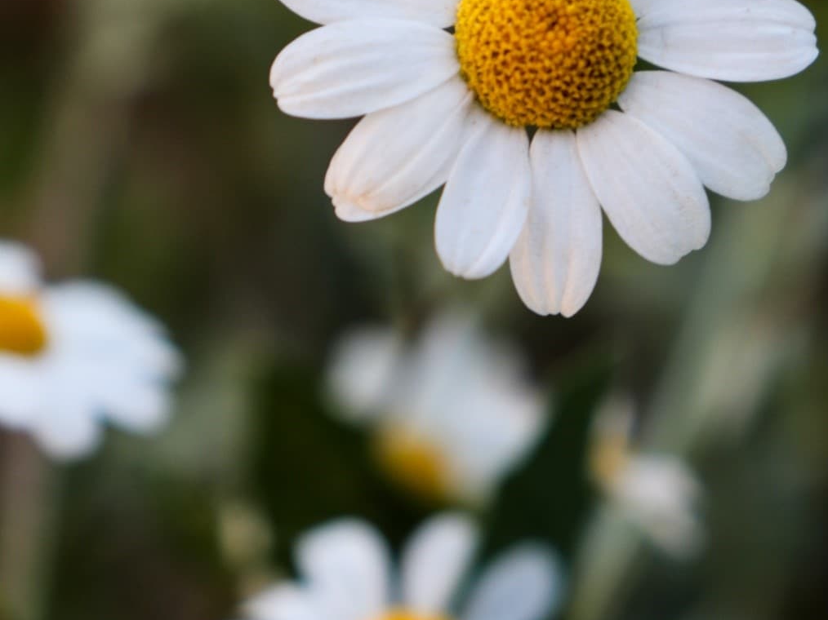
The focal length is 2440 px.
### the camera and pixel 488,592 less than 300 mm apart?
yes

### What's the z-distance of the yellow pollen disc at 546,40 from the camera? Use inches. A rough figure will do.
5 in

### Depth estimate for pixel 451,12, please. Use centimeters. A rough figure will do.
14 cm

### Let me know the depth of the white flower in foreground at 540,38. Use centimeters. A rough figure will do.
14 cm

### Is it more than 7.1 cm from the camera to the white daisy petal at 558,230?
yes

